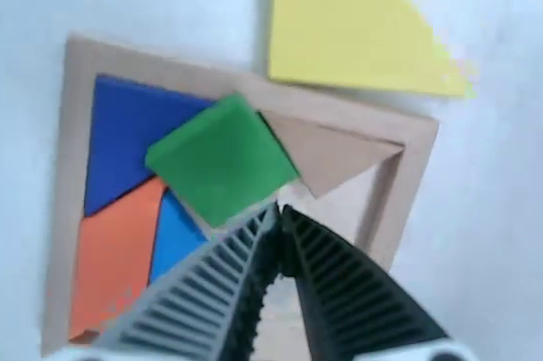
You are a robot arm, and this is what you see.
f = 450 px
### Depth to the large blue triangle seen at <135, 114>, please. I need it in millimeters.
Looks like 139 millimetres.

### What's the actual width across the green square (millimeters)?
I'd estimate 36 millimetres.

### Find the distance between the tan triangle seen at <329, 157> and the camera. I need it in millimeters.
I'd say 145 millimetres.

